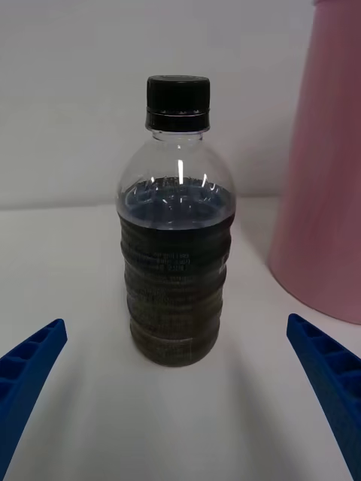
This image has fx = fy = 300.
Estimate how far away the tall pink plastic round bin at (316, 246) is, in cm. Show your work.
Actual size: about 22.6 cm
Opposite edges: (315, 17), (315, 308)
Size in the image = 308 - 17 = 291 px
Distance from the camera = focal length * actual size / size in the image = 300 * 22.6 / 291 = 23.3 cm
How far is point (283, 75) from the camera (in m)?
0.37
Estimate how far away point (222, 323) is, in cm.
25.4
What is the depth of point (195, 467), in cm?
16.2
